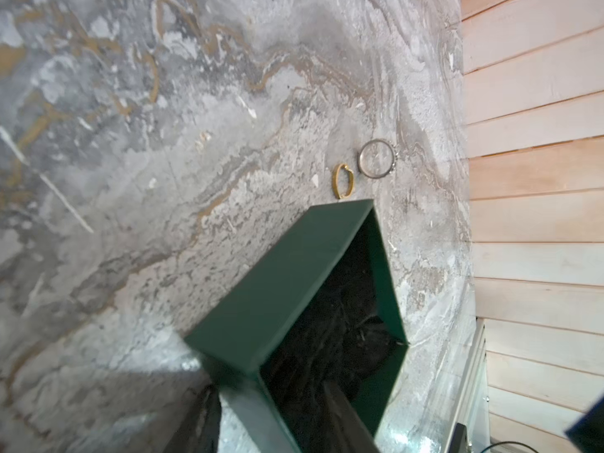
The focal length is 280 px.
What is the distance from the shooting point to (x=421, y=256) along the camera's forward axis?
27.0 centimetres

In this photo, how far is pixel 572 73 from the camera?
1.312 feet

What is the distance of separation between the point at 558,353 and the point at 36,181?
2.265ft

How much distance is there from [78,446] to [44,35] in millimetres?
92

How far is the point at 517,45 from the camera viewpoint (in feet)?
1.357

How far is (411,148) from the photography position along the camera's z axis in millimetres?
248

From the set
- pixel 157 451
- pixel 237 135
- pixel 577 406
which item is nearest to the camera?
pixel 157 451

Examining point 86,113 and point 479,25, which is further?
point 479,25

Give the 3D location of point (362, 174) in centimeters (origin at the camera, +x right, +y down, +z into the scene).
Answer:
(3.6, -3.0, 17.9)

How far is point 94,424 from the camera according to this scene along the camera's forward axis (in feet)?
0.209

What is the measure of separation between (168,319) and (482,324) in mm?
607

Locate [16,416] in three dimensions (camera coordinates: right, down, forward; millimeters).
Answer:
(-62, 39, 52)

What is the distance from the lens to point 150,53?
7.7cm

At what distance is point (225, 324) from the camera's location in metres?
0.083

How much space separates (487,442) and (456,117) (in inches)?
23.74

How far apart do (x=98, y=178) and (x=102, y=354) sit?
43 mm

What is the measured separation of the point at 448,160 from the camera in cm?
34.3

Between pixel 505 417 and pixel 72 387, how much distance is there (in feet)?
2.529

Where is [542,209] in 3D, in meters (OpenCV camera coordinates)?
(0.350, -0.022, 0.459)

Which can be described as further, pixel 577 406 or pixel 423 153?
pixel 577 406

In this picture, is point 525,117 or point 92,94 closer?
point 92,94

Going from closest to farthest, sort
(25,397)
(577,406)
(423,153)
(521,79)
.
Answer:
(25,397) → (423,153) → (521,79) → (577,406)

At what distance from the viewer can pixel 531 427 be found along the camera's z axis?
0.573 metres
